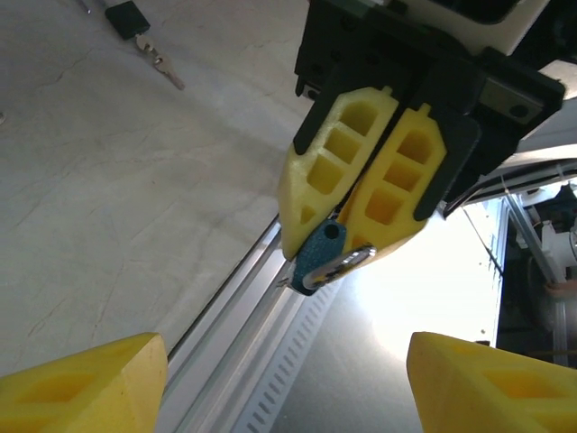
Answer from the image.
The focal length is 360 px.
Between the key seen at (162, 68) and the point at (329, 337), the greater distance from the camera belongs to the point at (329, 337).
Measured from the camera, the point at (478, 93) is 12.1 cm away.
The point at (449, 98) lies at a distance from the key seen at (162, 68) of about 33.1 cm.
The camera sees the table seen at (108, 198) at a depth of 30.4 cm.
